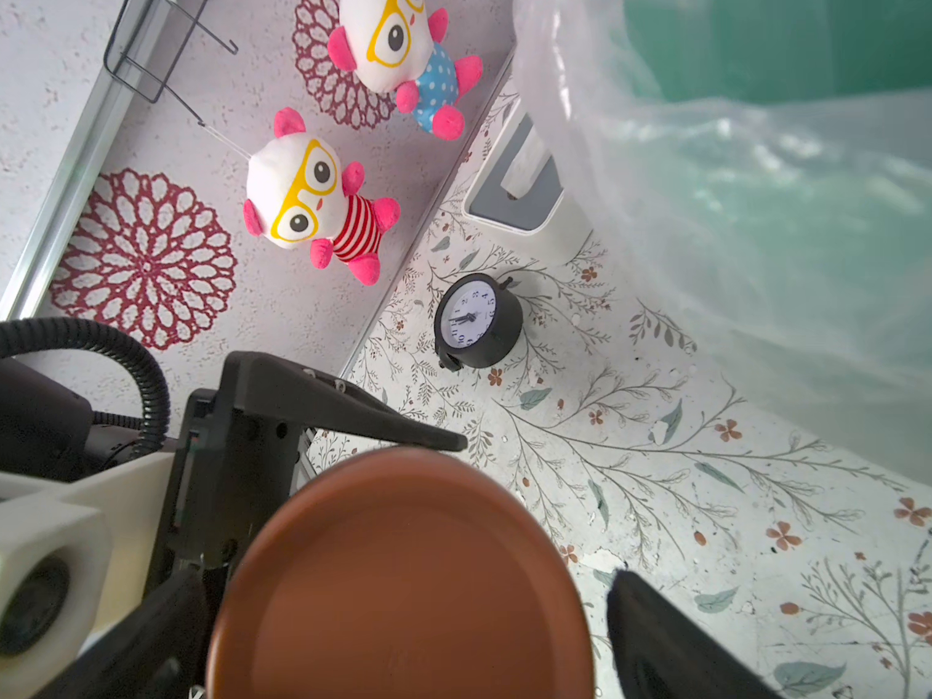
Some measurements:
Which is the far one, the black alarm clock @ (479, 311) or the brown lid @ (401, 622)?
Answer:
the black alarm clock
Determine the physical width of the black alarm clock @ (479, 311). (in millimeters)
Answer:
about 93 millimeters
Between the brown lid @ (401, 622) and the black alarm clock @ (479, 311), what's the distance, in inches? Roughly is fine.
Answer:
about 14 inches
